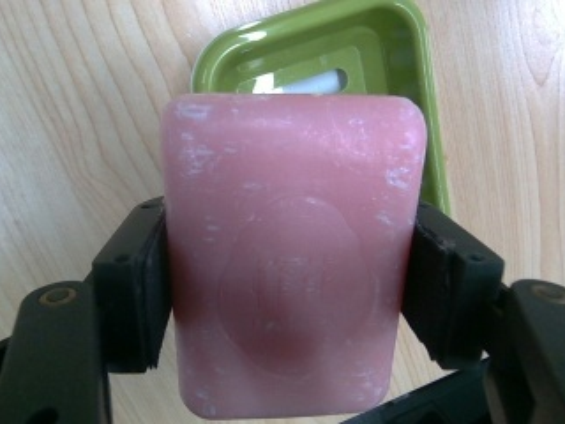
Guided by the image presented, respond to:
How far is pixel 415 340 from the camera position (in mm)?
244

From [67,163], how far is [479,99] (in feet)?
0.676

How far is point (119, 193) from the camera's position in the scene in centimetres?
17.3

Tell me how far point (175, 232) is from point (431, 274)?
53 millimetres

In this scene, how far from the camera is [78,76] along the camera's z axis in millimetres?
154

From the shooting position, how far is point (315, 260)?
3.11 inches

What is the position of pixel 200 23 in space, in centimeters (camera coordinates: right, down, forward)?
(-3.5, -7.9, 15.9)

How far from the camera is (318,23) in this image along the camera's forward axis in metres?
0.138

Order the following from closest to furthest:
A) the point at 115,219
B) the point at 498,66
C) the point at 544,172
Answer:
the point at 115,219
the point at 498,66
the point at 544,172

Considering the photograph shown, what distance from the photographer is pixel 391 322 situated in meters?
0.087

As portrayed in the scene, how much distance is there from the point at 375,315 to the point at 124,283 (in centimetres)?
5.3

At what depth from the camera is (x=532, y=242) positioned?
0.245 m

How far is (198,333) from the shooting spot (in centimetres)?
8.3

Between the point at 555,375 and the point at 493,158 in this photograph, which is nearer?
the point at 555,375

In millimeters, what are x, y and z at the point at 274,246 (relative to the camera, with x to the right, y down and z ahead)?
(-2, 7, 77)

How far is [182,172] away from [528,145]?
220mm

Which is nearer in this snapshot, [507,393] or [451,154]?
[507,393]

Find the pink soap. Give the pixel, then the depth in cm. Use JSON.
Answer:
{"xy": [286, 257], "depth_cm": 7.8}
